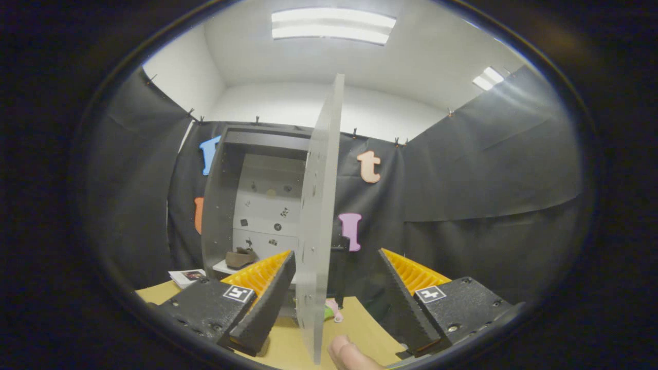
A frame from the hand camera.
Which is the far one, the spot at (268, 226) or the brown shoe near (240, 258)? Use a full sentence. Answer: Of the spot at (268, 226) and the brown shoe near (240, 258), the one farther from the camera is the spot at (268, 226).
In this picture, how far from the camera is the dark grey shoe cabinet near (225, 205)? Use a full sentence. Answer: In camera coordinates, the dark grey shoe cabinet near (225, 205) has a depth of 62.9 centimetres.
How far is the spot at (380, 136) from where the picture was taken? Use a full sentence. Answer: The depth of the spot at (380, 136) is 139.3 centimetres.
Which is farther from the spot the photo was taken from, the spot at (353, 125) or the spot at (277, 132)? Use a full sentence. Answer: Comparing the spot at (277, 132) and the spot at (353, 125), the more distant object is the spot at (353, 125).
i need the depth for the spot at (419, 138)
Use a full sentence. Answer: Along the camera's viewing axis, the spot at (419, 138) is 114.6 centimetres out.
